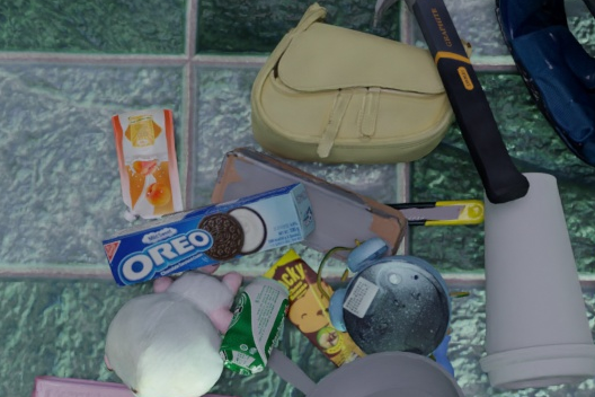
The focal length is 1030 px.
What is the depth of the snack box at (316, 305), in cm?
116.8
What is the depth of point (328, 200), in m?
1.123
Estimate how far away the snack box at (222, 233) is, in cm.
112.7
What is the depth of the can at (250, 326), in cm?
111.3
